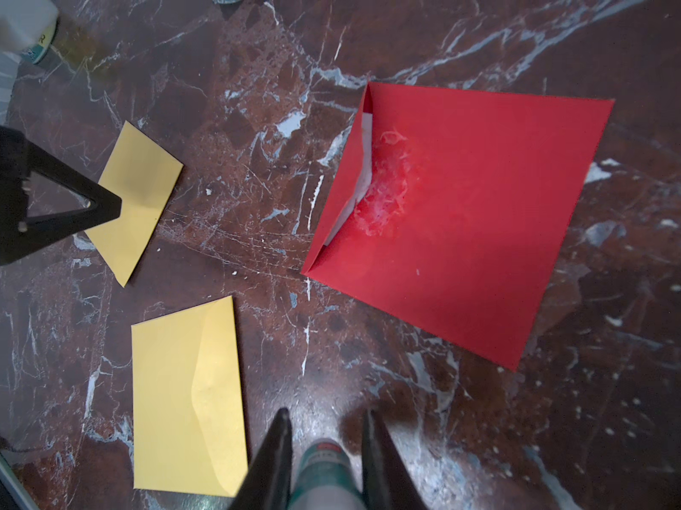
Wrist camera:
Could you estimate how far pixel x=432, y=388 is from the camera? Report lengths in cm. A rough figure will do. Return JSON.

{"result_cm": 13}

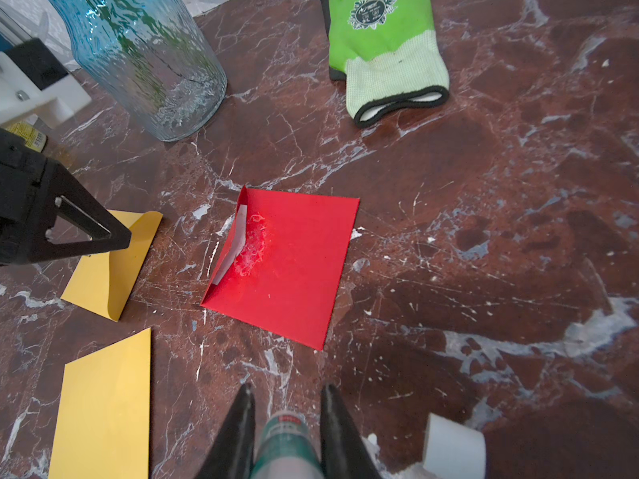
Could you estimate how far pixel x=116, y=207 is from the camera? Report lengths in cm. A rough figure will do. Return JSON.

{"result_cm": 31}

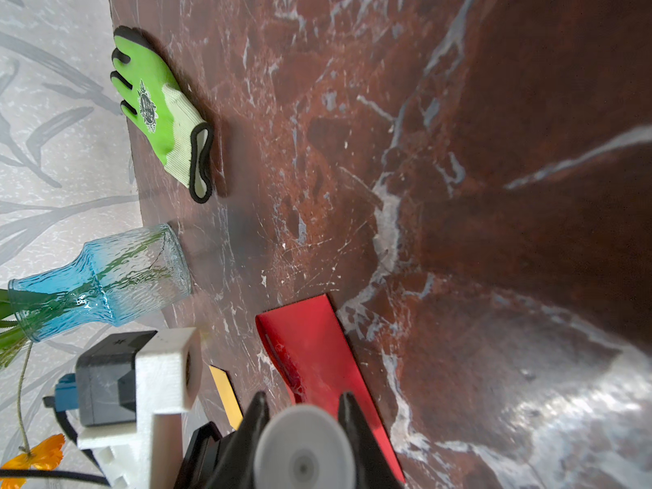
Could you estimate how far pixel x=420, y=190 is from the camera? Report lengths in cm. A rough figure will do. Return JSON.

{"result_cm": 11}

